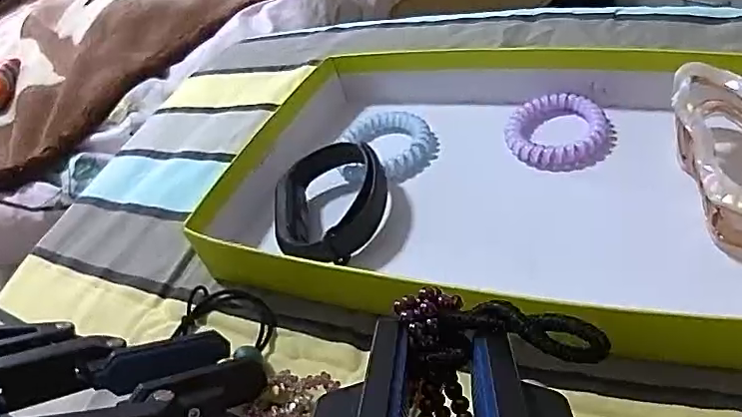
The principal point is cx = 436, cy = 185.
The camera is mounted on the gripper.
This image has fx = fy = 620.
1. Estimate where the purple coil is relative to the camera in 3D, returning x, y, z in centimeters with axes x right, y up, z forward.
4.5, 3.2, 30.6
